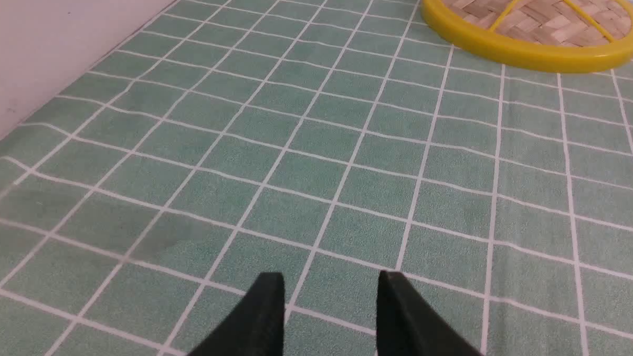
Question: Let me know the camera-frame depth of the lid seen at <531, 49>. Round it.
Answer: About 44 cm.

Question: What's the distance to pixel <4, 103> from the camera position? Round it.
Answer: About 37 cm.

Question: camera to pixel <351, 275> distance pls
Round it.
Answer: About 27 cm.

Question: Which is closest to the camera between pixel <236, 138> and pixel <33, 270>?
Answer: Pixel <33, 270>.

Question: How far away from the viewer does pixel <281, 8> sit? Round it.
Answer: About 54 cm.

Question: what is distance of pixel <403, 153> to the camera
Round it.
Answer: About 35 cm.

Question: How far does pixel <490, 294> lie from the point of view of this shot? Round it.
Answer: About 26 cm.

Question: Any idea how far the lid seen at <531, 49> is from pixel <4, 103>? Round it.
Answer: About 45 cm.

